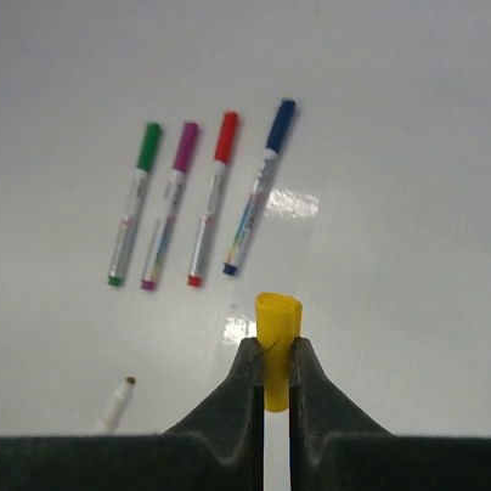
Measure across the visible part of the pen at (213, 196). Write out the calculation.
Actual size: about 14.1 cm
Opposite edges: (194, 286), (232, 112)
Size in pixels = sqrt((232 - 194)^2 + (286 - 112)^2) = 178 px
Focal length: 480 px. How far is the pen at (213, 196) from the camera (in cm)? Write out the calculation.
Depth = focal length * actual size / size in pixels = 480 * 14.1 / 178 = 38.0 cm
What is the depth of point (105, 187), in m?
0.42
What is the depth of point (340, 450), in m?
0.04
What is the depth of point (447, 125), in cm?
32.9
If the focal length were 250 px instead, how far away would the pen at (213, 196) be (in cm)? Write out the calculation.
Depth = focal length * actual size / size in pixels = 250 * 14.1 / 178 = 19.8 cm
